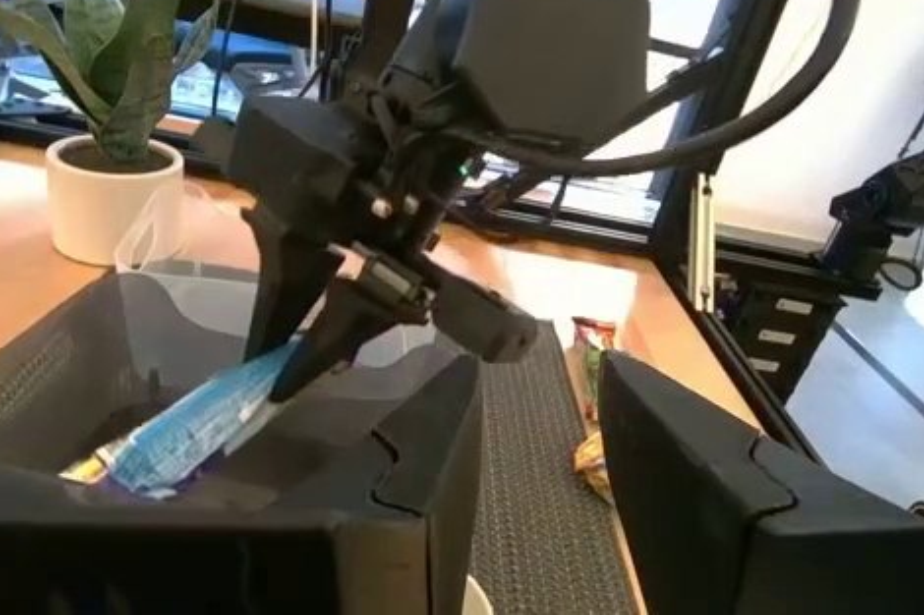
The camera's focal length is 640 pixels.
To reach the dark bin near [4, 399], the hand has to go left.
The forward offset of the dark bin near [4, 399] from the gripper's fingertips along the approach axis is 133 millimetres.
